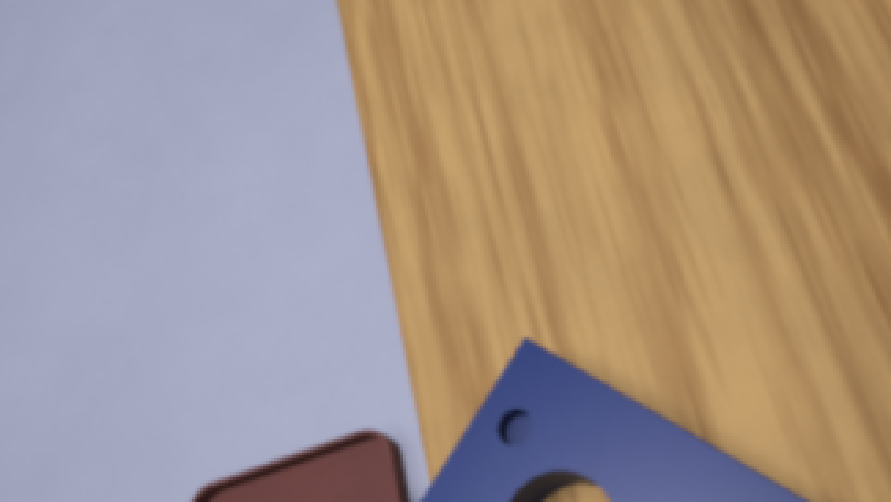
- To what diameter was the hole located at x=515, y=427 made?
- 0.5 inches
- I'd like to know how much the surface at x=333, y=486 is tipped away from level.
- 0°
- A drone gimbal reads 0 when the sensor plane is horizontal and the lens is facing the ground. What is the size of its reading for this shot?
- 34°
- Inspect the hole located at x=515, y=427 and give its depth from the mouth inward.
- 0.3 inches
